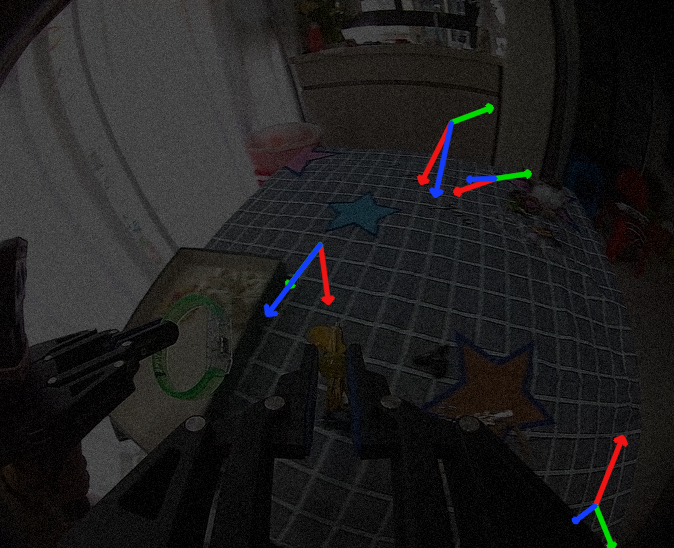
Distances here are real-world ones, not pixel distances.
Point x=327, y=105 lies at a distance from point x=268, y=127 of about 405 mm.
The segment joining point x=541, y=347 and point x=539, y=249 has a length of 182 mm.
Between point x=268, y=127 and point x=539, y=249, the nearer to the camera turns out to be point x=539, y=249.
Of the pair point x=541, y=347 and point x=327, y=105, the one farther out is point x=327, y=105.
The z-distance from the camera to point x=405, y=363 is 252 mm.
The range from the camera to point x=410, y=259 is 340 mm.
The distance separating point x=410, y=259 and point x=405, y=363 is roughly 149 mm.
